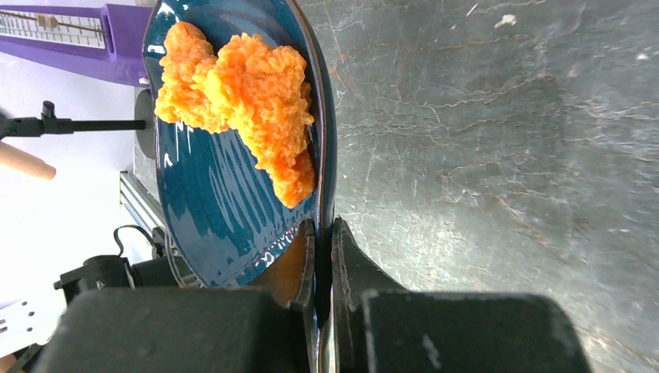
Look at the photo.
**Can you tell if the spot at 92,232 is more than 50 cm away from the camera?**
Yes

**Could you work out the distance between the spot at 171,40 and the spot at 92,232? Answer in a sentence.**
My estimate is 72.7 cm.

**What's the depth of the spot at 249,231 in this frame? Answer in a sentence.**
That's 18.7 cm.

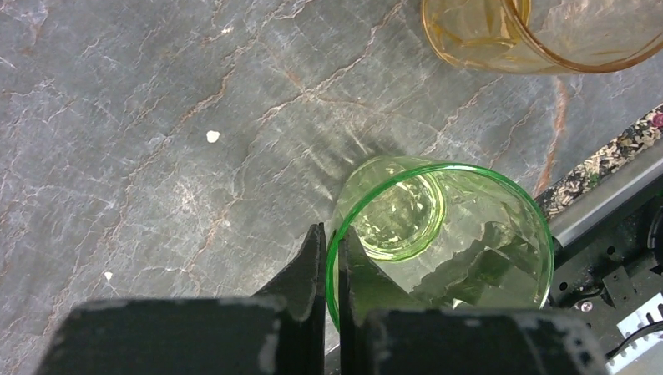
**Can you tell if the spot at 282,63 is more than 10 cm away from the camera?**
Yes

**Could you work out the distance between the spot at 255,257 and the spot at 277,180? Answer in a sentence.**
My estimate is 4.8 cm.

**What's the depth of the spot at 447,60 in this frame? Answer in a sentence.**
That's 20.4 cm.

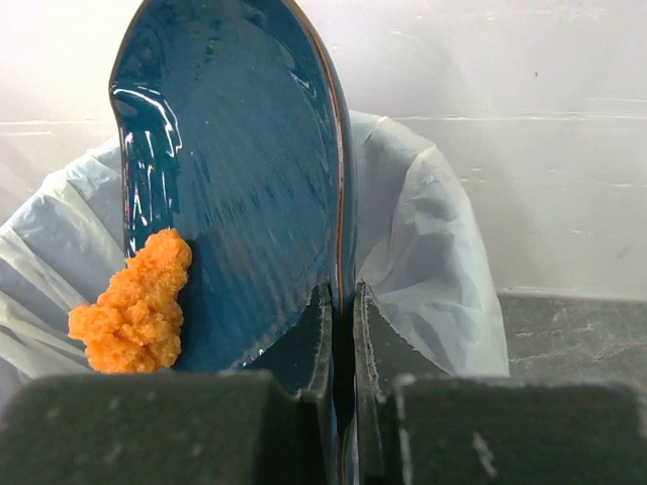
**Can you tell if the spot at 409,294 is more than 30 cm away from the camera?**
No

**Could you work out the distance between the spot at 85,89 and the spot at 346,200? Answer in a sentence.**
My estimate is 29.3 cm.

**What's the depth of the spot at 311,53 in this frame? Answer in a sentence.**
That's 13.4 cm.

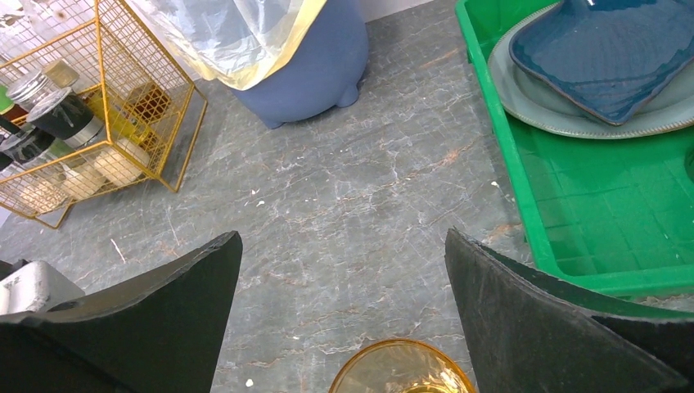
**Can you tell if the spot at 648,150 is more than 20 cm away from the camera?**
Yes

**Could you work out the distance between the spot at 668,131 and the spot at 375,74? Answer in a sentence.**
My estimate is 33.2 cm.

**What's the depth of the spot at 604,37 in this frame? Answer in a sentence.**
That's 34.1 cm.

